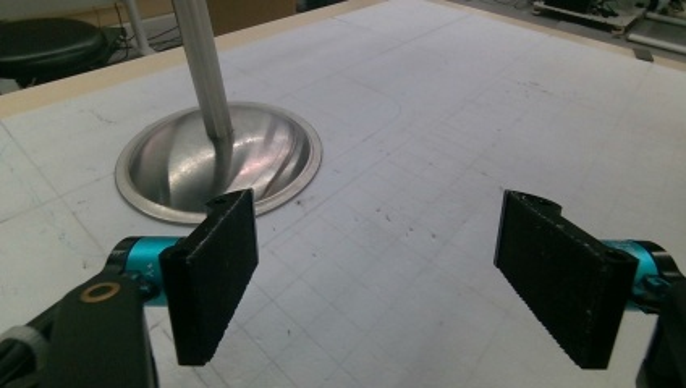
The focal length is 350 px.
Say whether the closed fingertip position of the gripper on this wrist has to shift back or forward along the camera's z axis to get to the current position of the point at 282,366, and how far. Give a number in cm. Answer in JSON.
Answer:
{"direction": "forward", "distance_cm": 4.7}

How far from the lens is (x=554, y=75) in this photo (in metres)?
0.407

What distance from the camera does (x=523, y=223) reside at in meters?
0.095

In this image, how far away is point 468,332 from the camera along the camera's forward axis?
0.176m

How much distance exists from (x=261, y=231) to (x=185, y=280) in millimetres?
149

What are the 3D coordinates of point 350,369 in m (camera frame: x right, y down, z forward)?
(0.003, 0.080, 0.161)

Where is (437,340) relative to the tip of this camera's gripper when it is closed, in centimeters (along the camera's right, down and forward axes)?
(3.7, 6.4, 5.9)

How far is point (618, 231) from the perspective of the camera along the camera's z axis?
23.1 cm

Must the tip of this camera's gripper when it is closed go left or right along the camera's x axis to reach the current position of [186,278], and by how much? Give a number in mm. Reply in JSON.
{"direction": "left", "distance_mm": 40}

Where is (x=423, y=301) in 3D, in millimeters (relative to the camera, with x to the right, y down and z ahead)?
(43, 57, 187)

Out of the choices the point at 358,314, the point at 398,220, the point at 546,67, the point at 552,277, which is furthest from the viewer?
the point at 546,67

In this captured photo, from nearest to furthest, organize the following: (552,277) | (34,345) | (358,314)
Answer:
(34,345) → (552,277) → (358,314)

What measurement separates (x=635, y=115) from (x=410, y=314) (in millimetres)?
336

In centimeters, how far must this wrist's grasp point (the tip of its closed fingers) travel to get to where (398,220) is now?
11.9

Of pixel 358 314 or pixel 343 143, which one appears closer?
pixel 358 314

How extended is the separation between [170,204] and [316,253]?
0.100 metres

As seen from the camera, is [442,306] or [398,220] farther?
[398,220]

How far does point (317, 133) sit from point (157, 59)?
0.237 m

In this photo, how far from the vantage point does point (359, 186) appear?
251 millimetres

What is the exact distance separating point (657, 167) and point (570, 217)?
0.392 ft

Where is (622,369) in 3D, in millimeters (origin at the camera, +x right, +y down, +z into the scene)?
(133, 84, 166)

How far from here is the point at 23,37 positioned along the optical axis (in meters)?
0.902

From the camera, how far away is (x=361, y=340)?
17.0 centimetres

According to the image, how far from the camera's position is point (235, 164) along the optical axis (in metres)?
0.255

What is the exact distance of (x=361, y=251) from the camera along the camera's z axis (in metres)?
0.209

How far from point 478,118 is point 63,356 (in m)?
0.336

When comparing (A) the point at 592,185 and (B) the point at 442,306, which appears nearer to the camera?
(B) the point at 442,306
